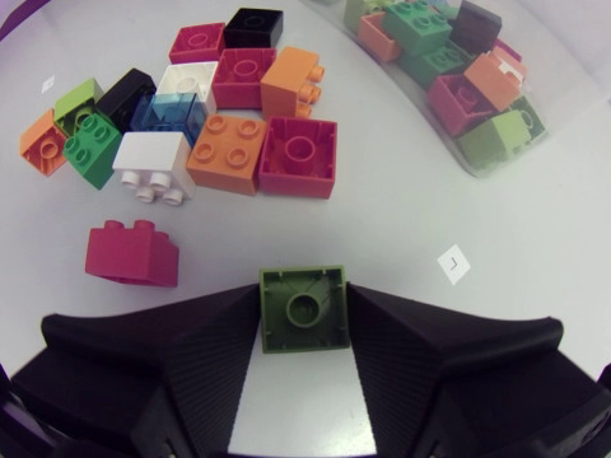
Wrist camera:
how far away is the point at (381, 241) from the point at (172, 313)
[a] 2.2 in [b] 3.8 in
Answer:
[b]
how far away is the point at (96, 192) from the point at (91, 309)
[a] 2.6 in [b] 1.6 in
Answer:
[a]
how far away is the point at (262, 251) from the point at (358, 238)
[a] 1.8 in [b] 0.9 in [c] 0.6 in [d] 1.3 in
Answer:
[a]
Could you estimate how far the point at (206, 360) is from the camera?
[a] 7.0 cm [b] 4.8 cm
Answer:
[a]
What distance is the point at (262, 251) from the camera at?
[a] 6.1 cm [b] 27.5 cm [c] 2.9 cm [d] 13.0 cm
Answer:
[d]
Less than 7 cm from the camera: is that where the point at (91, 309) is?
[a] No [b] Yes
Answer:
[a]
